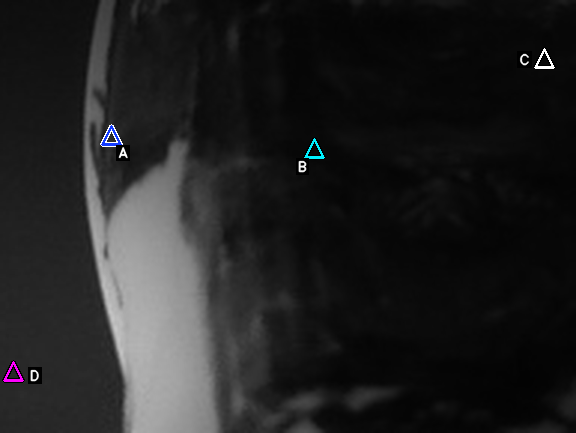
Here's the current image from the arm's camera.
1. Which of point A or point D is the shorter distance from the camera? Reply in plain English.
Of point A and point D, the shallower in depth is point A.
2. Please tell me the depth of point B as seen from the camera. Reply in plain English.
From the viewpoint of this photo, point B is 10.5 cm away.
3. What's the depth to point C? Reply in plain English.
From the viewpoint of this photo, point C is 11.5 cm away.
